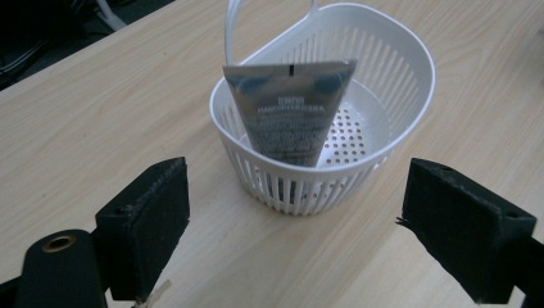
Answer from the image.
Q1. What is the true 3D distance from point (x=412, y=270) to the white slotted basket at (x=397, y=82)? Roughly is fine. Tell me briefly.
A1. That's roughly 151 mm.

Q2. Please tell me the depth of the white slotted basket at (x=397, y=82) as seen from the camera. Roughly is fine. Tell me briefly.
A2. Somewhere near 231 mm.

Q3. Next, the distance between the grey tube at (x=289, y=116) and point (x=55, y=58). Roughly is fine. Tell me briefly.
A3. Somewhere around 1561 mm.

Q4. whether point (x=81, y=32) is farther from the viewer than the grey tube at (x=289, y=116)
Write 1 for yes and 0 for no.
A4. 1

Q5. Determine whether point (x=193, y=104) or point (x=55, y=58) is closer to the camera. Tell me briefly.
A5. Should be point (x=193, y=104).

